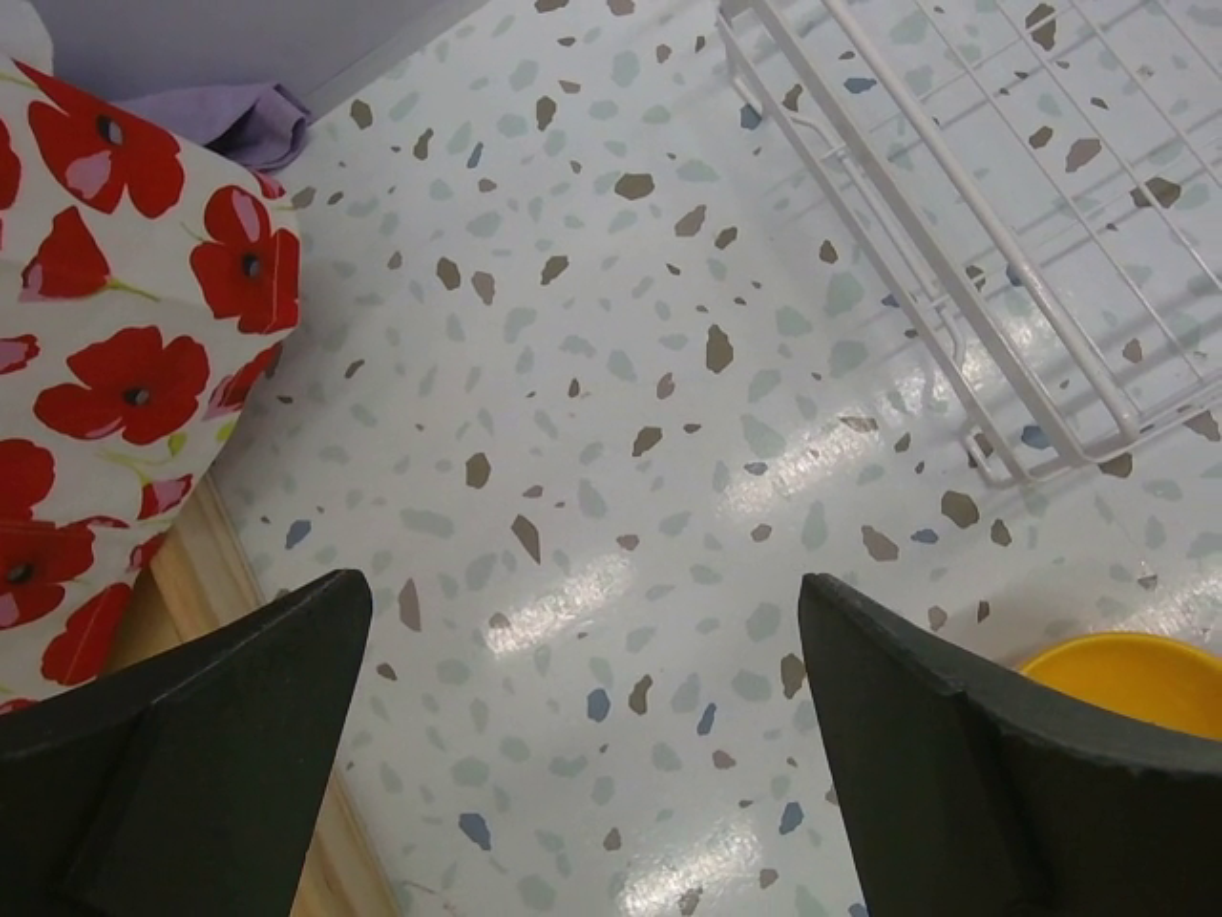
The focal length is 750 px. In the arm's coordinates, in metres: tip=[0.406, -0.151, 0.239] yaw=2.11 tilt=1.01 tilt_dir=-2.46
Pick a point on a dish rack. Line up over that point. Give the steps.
Dish rack: at (1016, 157)
Spot straight below the gripper: (699, 585)
Error right in the picture ~ 0.160 m
Error up in the picture ~ 0.209 m
Picture right, in the arm's axes = (cos(yaw), sin(yaw)) = (cos(2.11), sin(2.11)) = (-0.513, 0.858)
Picture up, in the arm's axes = (-sin(yaw), cos(yaw)) = (-0.858, -0.513)
Move = error right * picture right + error up * picture up = 0.160 * (-0.513, 0.858) + 0.209 * (-0.858, -0.513) = (-0.261, 0.030) m
New position = tip + move = (0.406, -0.151) + (-0.261, 0.030) = (0.145, -0.121) m
Distance to move = sqrt((-0.261)**2 + 0.030**2) = 0.263 m
Lined up before moving (within 0.02 m)? 0.263 >= 0.02, so no
